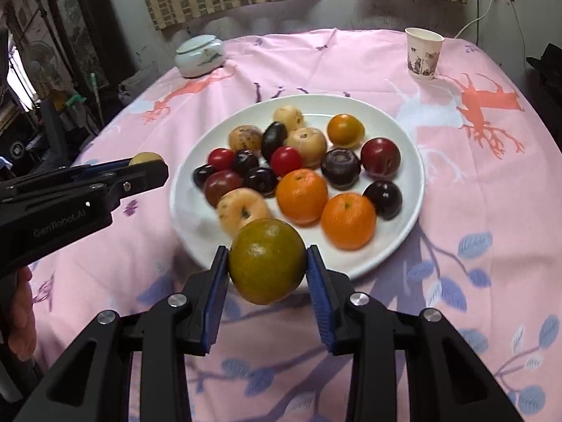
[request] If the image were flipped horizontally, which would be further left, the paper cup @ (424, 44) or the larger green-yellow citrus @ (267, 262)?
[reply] the paper cup
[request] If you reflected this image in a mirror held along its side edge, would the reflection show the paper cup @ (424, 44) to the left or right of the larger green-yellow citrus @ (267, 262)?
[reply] left
